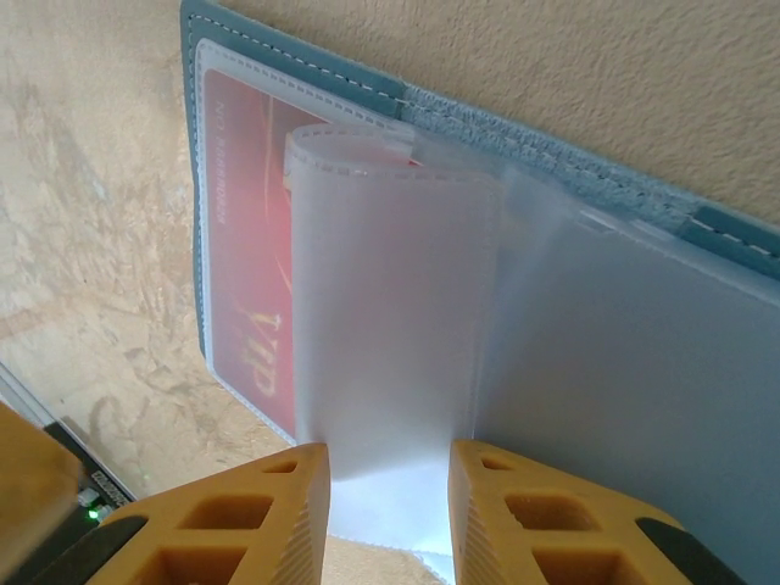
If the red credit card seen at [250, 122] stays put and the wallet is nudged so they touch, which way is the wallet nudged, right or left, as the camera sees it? left
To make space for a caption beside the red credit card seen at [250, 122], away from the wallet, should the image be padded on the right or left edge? left
